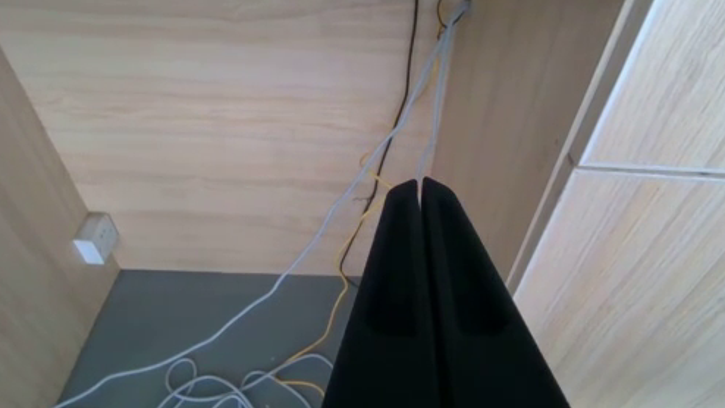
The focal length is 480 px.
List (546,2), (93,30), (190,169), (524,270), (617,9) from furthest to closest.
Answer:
(190,169), (93,30), (524,270), (546,2), (617,9)

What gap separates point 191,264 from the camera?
3.931 ft

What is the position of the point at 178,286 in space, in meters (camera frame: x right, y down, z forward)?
(-0.441, 0.199, 1.167)

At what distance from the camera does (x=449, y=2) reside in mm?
701

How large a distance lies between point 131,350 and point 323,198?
1.770 ft

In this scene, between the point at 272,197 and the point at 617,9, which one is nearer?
the point at 617,9

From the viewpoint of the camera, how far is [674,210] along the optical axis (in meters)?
0.381

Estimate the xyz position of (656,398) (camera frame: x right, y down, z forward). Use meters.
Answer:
(0.375, 0.249, 0.606)

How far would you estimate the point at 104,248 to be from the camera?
108.1 centimetres

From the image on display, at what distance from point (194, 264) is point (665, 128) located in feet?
3.577

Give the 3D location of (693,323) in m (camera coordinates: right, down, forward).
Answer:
(0.355, 0.129, 0.510)

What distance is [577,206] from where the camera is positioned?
0.378m

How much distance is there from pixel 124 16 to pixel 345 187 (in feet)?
1.550

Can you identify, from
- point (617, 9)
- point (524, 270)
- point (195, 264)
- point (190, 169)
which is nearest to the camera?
point (617, 9)

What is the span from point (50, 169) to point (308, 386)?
2.178 ft

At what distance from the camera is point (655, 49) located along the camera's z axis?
27.8cm

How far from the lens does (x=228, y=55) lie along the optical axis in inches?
31.94

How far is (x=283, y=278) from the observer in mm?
1181

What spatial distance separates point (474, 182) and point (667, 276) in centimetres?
22.8

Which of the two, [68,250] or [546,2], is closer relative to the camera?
[546,2]

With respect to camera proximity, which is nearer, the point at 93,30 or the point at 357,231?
the point at 93,30

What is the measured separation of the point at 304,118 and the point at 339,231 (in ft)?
0.995

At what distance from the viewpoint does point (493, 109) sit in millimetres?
523
